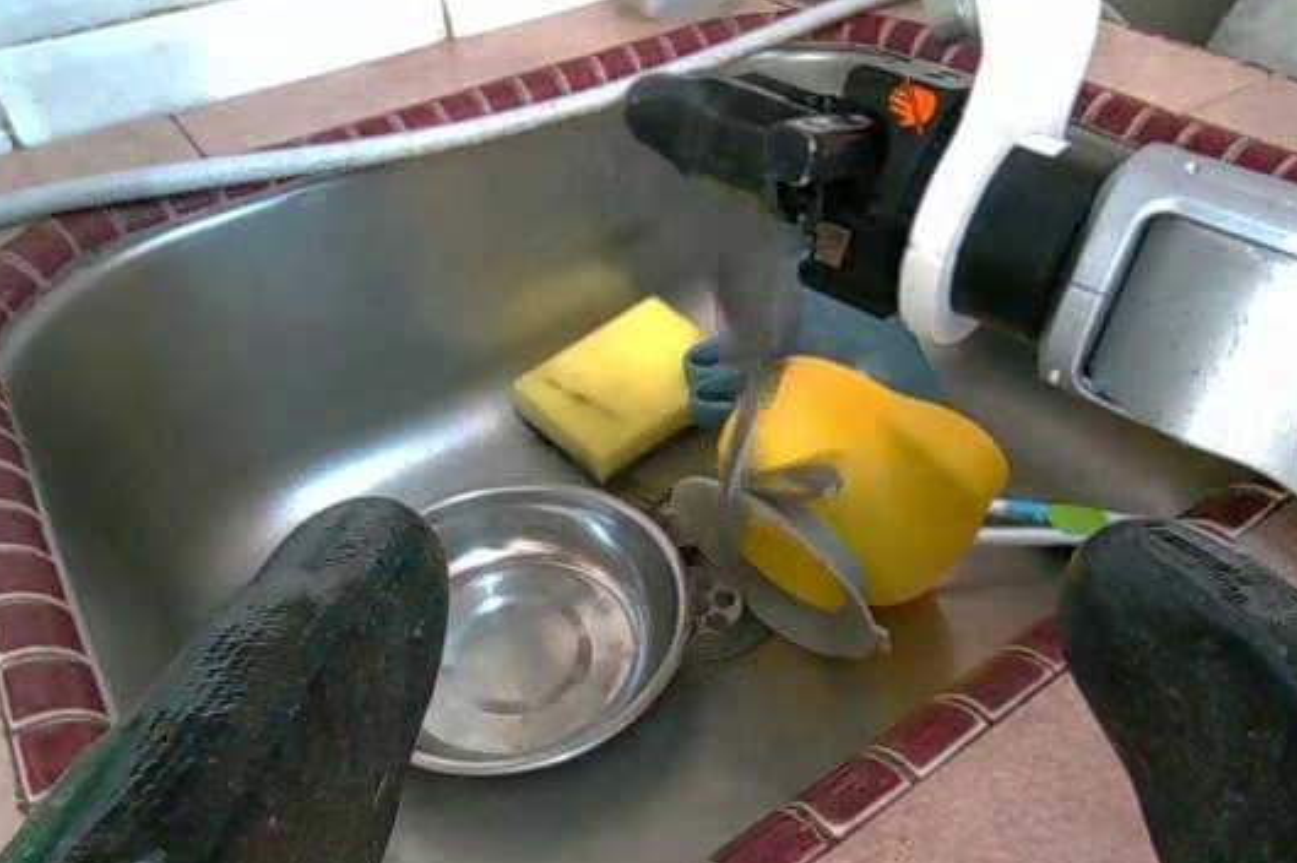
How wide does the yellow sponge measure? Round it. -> 0.09 m
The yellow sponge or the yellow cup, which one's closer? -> the yellow cup
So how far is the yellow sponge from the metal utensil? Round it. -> 0.13 m
